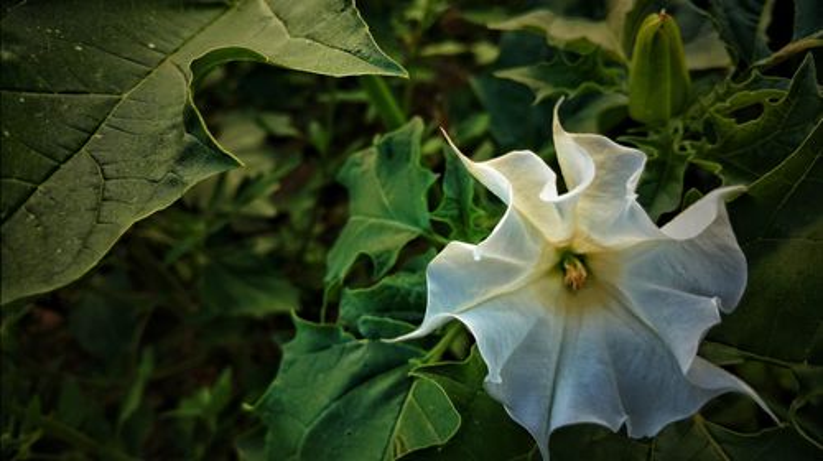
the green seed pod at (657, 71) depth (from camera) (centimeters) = 39.0
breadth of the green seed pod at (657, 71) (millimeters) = 16
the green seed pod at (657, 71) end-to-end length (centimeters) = 3.0
